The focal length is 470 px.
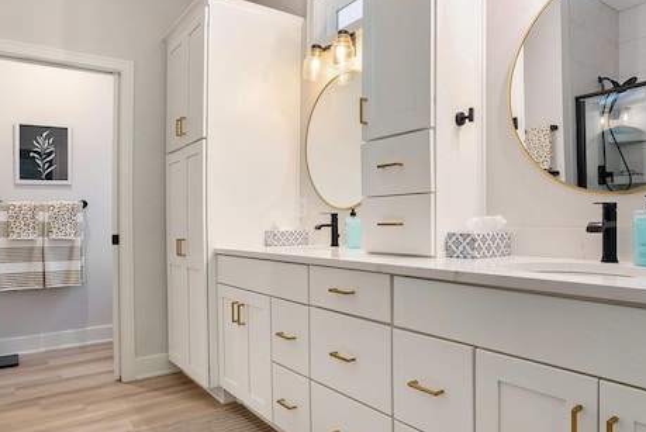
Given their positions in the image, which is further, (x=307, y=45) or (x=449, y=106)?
(x=307, y=45)

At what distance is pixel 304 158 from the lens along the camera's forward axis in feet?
9.33

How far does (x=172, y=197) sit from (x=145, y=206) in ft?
0.78

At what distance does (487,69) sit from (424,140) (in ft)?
1.36

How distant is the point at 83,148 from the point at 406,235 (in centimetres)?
336

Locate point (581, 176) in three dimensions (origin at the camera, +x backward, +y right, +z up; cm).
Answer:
(-154, 86, 13)

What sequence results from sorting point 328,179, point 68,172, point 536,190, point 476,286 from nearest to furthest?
point 476,286, point 536,190, point 328,179, point 68,172

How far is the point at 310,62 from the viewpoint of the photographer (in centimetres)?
261

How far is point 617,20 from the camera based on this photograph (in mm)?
1474

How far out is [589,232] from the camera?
58.0 inches

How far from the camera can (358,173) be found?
2426 millimetres

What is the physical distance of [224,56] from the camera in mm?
2647

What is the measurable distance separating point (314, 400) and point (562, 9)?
1645mm

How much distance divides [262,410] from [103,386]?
4.64 ft

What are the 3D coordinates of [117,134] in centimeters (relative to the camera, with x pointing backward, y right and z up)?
(-307, -134, 53)

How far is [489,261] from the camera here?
152cm

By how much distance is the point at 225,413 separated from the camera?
8.09ft

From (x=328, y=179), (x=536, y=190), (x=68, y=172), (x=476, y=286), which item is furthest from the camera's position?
(x=68, y=172)

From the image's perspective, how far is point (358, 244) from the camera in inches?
90.4

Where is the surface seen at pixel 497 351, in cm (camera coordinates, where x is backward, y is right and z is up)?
(-113, 43, -33)

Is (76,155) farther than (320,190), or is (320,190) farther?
(76,155)

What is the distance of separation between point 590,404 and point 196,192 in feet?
7.23

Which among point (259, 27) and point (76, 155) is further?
point (76, 155)
